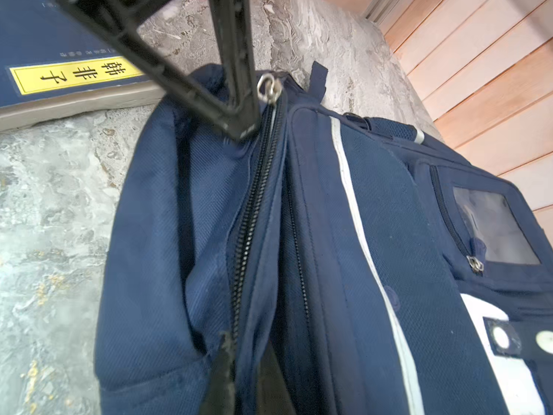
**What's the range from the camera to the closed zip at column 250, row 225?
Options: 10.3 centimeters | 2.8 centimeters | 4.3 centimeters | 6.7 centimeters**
10.3 centimeters

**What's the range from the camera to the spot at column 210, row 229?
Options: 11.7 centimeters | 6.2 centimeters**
11.7 centimeters

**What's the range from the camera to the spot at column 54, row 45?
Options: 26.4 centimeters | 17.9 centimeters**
17.9 centimeters

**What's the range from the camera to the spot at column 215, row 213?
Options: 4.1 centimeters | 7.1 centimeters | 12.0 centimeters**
12.0 centimeters

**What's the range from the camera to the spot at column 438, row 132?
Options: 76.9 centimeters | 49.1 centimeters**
49.1 centimeters

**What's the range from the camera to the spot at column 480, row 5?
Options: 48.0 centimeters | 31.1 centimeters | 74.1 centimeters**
48.0 centimeters

